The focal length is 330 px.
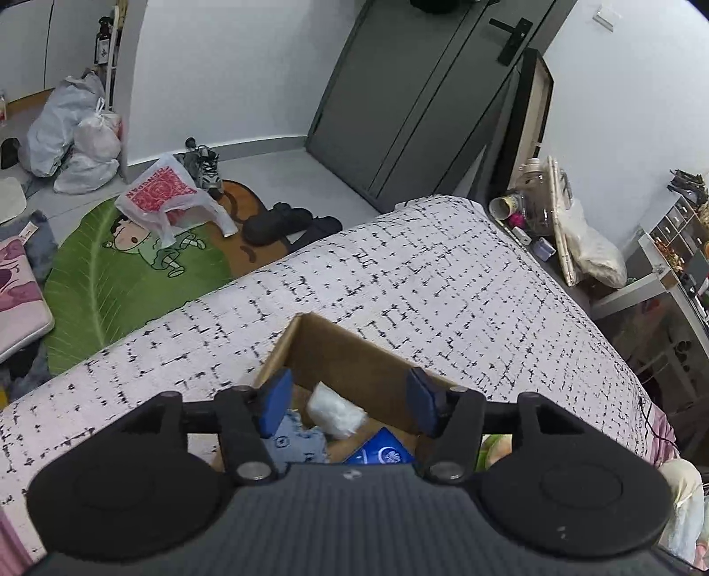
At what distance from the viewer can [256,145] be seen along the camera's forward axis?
4.372 ft

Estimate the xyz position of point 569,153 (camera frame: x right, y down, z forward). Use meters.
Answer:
(0.745, -0.485, 0.864)

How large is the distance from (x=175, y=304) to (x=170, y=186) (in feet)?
1.265

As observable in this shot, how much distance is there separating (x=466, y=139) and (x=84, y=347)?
1.383 m

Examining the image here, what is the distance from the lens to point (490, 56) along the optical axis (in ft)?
2.888

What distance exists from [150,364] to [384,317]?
0.838 ft

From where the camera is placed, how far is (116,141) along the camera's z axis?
842 mm

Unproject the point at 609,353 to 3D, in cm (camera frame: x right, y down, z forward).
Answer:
(54.1, 12.2, 52.7)

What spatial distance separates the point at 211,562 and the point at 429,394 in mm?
86

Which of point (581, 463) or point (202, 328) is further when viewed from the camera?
point (202, 328)

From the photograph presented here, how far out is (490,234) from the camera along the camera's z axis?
0.631m

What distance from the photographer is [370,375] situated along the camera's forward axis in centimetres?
24.8

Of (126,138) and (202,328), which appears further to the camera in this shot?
(126,138)

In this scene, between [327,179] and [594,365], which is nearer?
[594,365]

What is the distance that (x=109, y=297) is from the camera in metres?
0.700

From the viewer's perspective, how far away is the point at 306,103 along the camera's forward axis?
137.0 cm

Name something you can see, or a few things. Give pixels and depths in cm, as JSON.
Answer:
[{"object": "blue packet", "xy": [381, 452], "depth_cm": 24.3}, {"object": "white plastic bag", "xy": [164, 195], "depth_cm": 85.5}, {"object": "bed", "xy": [443, 275], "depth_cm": 46.9}, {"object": "green leaf-shaped rug", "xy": [111, 284], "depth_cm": 72.4}, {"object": "brown cardboard box", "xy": [355, 359], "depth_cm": 24.0}]

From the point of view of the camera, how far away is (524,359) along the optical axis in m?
0.429
